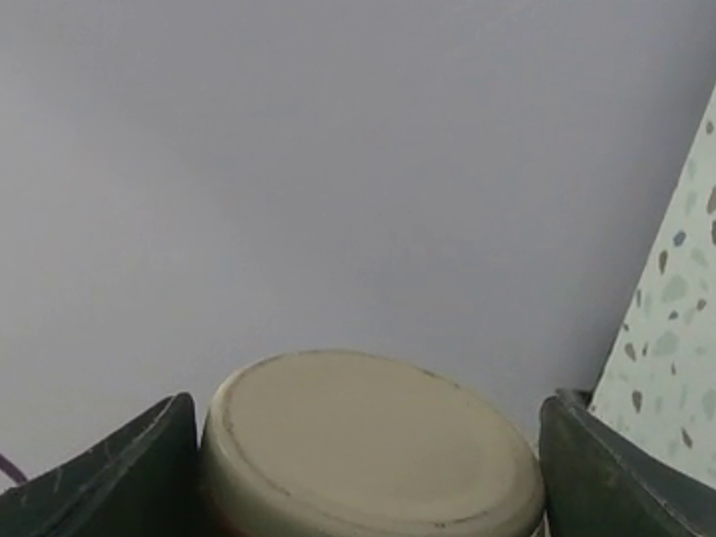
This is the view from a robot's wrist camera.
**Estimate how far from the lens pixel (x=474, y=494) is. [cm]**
about 13.4 centimetres

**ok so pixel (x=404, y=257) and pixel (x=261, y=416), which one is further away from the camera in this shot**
pixel (x=404, y=257)

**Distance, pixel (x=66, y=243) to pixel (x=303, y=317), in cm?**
about 20.3 centimetres

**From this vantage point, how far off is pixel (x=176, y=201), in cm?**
about 62.0 centimetres

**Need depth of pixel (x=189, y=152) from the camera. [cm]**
about 60.3 centimetres

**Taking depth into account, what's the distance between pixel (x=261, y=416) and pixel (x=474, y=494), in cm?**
about 4.1 centimetres

